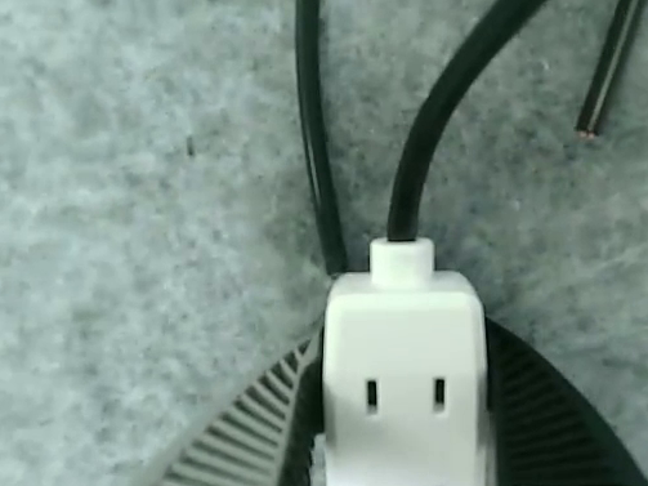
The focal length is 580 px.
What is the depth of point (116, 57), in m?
0.101
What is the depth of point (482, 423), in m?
0.101
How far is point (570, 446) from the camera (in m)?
0.086
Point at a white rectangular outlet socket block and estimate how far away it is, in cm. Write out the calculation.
Location: (403, 366)
Edge pixels: (325, 409), (485, 404)
Apparent size = √((485 − 325)² + (409 − 404)²) = 160 px
Actual size ≈ 2.7 cm
Distance from the camera = focal length × actual size ÷ apparent size = 580 × 2.7 ÷ 160 = 9.8 cm
